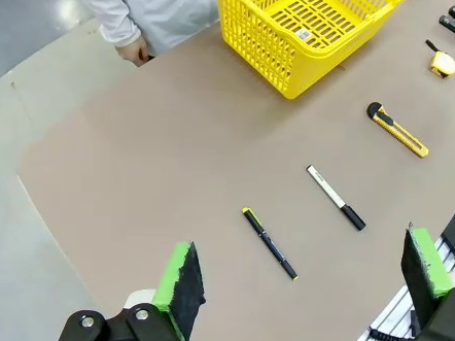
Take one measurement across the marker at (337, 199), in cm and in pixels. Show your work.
True size: about 13.7 cm
Edges: (308, 166), (362, 228)
Apparent size = sqrt((362 - 308)^2 + (228 - 166)^2) = 82 px
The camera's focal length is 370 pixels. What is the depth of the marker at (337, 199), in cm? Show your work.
Depth = focal length * true size / apparent size = 370 * 13.7 / 82 = 61.8 cm
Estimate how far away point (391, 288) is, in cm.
55.0
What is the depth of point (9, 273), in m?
1.141
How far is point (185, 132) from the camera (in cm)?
61.3
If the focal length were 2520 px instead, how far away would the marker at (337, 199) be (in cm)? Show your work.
Depth = focal length * true size / apparent size = 2520 * 13.7 / 82 = 421.0 cm
